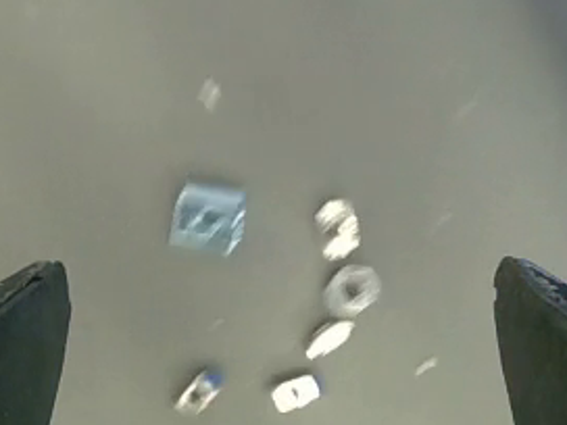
Compare the spot at pixel (13, 407) with the spot at pixel (51, 165): which one is closer to the camera?
the spot at pixel (13, 407)
What's the distance to the spot at pixel (192, 405) from the camera position? Give it in cm.
24.9 centimetres
depth from camera for the spot at pixel (19, 63)
Give it in cm.
23.9 centimetres
How much distance separates the camera from the spot at pixel (284, 34)? Give it in cm.
24.4 centimetres
Find the depth of the spot at pixel (518, 59). Give it in cm.
25.0 centimetres
